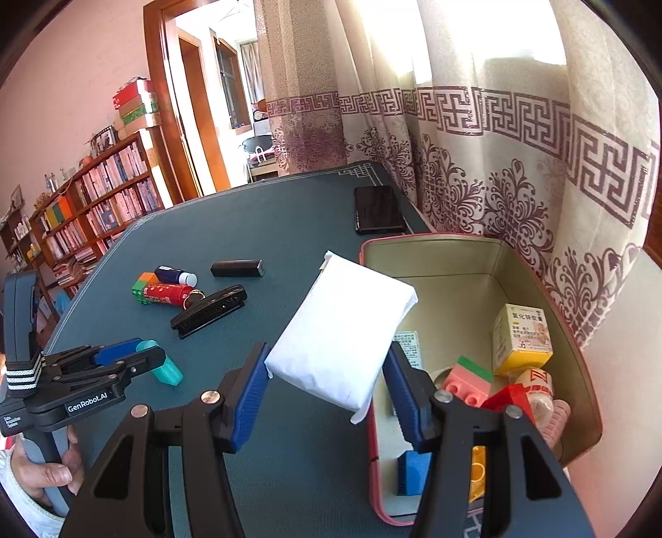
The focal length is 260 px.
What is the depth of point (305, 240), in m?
0.38
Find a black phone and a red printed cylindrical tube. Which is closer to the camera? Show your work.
Black phone: pixel (377, 208), depth ≈ 41.4 cm
Red printed cylindrical tube: pixel (171, 294), depth ≈ 29.4 cm
Compare the depths: 29.4 < 41.4
Answer: red printed cylindrical tube
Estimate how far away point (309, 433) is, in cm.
18.0
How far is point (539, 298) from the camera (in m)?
0.18
